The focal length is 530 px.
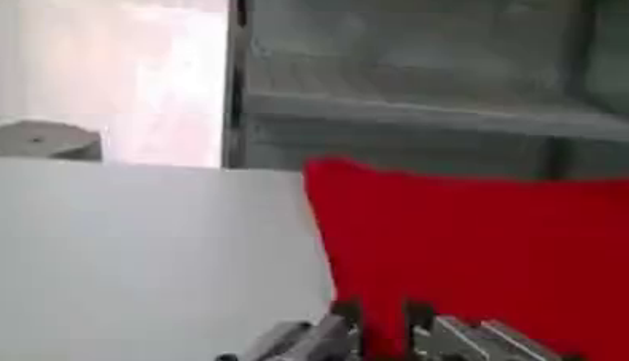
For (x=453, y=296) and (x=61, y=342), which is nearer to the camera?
(x=61, y=342)

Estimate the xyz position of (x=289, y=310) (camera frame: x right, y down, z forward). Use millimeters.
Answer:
(-13, 70, 282)

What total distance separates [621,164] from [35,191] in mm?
1301

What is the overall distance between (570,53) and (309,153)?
778 mm

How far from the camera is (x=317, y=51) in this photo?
52.36 inches

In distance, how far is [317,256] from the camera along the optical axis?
33.8 centimetres

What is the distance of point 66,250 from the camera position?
316 millimetres

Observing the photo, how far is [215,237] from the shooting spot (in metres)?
0.35

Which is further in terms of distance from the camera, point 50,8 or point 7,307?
point 50,8

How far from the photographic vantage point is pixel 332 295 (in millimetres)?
300

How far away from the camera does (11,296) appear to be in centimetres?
27.2

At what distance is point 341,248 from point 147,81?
4.188ft

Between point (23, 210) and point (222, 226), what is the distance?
0.420 ft

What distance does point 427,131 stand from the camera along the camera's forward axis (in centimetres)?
140.5

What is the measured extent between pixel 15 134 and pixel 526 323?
1365mm

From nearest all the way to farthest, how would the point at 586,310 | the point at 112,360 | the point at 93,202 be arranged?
the point at 112,360 < the point at 586,310 < the point at 93,202

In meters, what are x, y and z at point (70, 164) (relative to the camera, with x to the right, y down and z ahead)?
(-0.193, -0.013, 0.432)

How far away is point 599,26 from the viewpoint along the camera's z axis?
4.388 feet

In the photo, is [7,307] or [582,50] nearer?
[7,307]

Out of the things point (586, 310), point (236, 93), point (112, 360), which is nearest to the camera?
point (112, 360)

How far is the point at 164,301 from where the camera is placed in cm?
28.0

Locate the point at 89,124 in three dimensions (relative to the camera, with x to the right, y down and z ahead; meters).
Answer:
(-0.629, -0.157, 1.526)

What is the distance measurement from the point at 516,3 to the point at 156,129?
1049 millimetres
